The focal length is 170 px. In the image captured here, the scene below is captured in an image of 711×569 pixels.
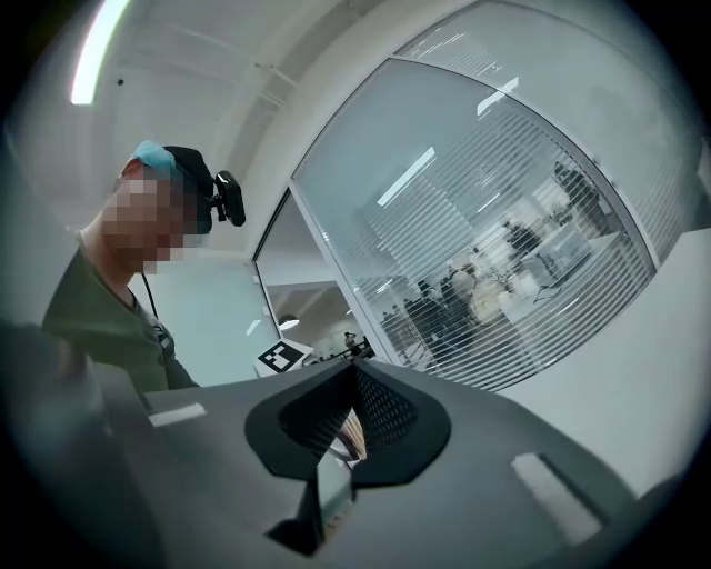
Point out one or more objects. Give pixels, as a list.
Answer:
- glass wall (501, 221)

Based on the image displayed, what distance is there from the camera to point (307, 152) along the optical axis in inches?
37.58

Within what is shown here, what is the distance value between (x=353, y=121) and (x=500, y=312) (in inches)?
45.07

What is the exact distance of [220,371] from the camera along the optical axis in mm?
861

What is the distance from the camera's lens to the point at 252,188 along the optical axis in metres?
1.412

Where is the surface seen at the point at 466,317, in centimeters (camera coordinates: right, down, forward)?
(37.7, 13.6, 51.3)

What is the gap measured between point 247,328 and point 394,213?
51.93 inches

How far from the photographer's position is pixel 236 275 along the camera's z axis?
1.333 meters

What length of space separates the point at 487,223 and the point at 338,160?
796 millimetres

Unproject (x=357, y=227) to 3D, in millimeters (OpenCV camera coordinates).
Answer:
(1, -238, 768)

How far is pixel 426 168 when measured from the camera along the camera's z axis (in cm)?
56.2

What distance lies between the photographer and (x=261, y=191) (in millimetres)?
1300

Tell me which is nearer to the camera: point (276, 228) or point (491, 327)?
point (491, 327)

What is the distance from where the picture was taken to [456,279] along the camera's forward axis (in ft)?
1.753

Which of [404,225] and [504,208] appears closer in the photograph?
[504,208]

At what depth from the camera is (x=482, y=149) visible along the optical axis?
423 mm

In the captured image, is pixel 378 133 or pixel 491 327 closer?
pixel 491 327

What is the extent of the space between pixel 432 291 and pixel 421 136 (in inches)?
25.28
